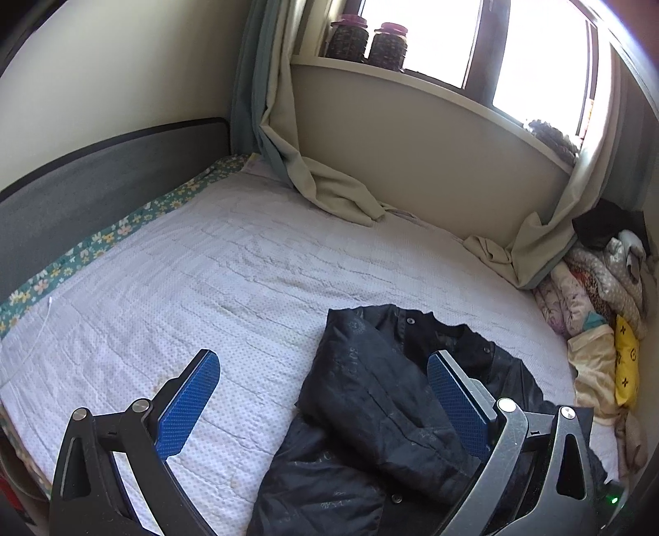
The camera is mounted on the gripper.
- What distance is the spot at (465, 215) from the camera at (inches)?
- 34.6 inches
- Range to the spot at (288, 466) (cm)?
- 22.7 centimetres
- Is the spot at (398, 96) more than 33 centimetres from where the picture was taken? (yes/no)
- Yes
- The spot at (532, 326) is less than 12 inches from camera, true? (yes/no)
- No
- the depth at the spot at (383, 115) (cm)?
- 75.6 centimetres
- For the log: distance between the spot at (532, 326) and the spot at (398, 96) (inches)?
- 35.1 inches
